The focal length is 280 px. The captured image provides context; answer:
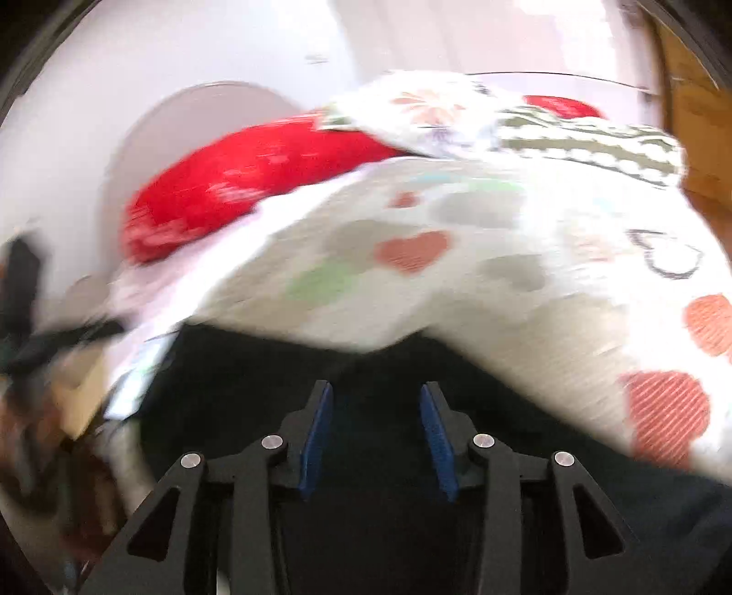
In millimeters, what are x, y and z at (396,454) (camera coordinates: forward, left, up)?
(147, -14, -79)

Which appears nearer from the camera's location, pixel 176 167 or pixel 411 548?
pixel 411 548

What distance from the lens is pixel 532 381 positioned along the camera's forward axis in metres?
0.160

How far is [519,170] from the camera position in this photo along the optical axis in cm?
40.0

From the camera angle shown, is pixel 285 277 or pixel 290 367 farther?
pixel 285 277

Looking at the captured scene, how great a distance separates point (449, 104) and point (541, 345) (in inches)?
24.11

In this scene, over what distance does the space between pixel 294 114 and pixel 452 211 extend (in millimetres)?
1787

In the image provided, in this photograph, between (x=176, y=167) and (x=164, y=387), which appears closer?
(x=164, y=387)

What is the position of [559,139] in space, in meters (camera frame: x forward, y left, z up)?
(0.354, -0.341, 0.322)

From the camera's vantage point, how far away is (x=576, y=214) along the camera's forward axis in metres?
0.267

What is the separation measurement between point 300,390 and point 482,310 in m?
0.156

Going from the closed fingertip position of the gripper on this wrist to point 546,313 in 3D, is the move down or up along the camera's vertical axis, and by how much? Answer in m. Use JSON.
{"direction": "up", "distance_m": 0.039}

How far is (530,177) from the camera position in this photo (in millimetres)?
369

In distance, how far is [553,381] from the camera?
0.154m

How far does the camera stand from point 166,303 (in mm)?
460

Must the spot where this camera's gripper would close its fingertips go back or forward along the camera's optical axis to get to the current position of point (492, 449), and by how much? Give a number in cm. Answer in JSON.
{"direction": "back", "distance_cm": 5.9}

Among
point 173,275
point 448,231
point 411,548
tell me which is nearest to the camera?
point 411,548

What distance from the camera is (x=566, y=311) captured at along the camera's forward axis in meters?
0.184

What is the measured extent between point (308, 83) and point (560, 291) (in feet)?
7.047

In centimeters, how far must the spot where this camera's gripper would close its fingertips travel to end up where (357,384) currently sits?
5.5

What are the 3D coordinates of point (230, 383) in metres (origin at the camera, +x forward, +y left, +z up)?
(0.214, 0.121, -0.058)

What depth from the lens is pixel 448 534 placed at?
0.110 metres

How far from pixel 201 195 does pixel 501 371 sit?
77.7cm

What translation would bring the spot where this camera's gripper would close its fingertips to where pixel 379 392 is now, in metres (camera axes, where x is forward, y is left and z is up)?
(0.046, -0.003, -0.012)

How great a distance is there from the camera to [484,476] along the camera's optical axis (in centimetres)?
6.3

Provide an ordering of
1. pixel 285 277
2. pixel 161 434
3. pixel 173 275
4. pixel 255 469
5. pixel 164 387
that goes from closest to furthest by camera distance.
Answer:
pixel 255 469 → pixel 161 434 → pixel 164 387 → pixel 285 277 → pixel 173 275

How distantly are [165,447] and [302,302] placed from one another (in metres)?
0.209
